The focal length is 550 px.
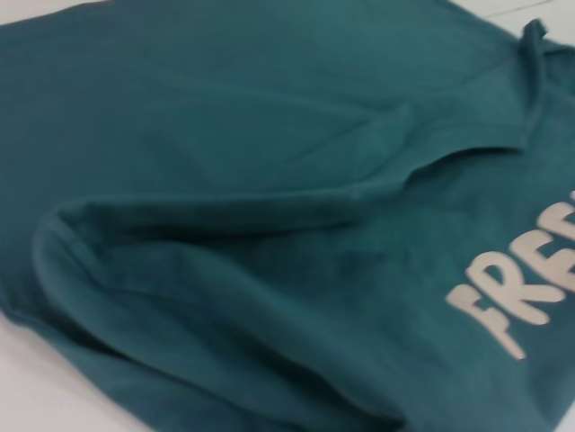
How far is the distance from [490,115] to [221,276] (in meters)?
0.278

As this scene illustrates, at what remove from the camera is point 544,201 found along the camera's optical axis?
0.382m

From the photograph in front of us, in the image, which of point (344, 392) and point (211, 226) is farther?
point (211, 226)

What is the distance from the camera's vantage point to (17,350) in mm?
248

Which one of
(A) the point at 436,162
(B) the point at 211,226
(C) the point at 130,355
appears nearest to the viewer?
(C) the point at 130,355

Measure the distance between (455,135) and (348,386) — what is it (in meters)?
0.237

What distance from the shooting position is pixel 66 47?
404 mm

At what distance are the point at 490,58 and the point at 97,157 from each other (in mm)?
368

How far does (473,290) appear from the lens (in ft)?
1.037

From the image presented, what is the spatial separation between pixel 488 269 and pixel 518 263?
2.3cm

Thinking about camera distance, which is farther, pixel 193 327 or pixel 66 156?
pixel 66 156

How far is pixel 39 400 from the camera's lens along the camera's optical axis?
234 mm

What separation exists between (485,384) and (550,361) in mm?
45

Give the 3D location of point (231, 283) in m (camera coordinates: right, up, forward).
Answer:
(-0.026, -0.034, 0.286)

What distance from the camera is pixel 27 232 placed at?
0.948 feet

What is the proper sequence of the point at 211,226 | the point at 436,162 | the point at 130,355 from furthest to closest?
the point at 436,162
the point at 211,226
the point at 130,355

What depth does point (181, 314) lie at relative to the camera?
0.892 feet

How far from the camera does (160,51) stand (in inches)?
16.61

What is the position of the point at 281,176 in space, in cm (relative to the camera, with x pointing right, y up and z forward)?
(0.0, 2.7, 35.2)

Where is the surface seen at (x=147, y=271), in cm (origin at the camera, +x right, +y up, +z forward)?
(-6.9, -2.7, 28.4)

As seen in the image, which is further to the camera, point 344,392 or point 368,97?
point 368,97

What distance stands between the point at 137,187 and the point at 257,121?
4.16 inches

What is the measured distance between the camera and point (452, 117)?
0.432 metres
